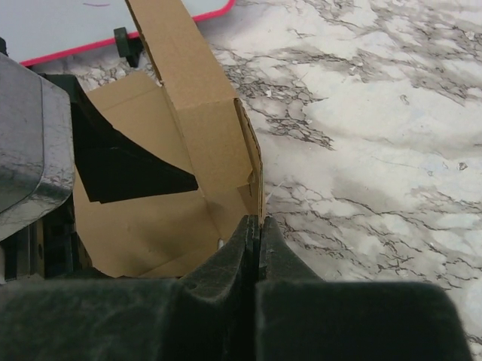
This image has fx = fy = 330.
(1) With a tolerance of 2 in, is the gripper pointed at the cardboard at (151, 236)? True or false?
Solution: false
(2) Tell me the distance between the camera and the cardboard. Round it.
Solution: 11 in
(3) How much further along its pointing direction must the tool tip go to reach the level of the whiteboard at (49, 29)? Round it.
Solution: 11 in
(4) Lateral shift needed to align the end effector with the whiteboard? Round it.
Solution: 10 in to the left
